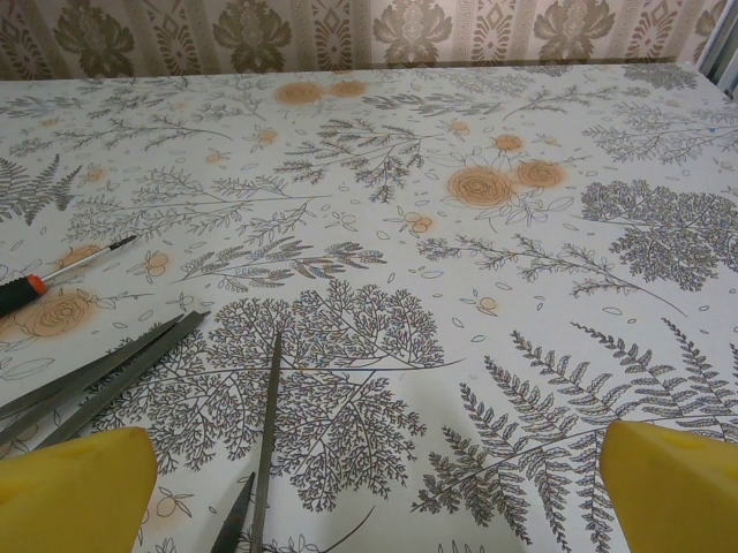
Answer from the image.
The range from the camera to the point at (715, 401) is 7 inches.
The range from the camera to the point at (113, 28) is 15 inches.
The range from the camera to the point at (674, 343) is 8 inches.
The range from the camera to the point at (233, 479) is 7 inches.
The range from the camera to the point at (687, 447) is 3 inches.
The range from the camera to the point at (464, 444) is 7 inches.
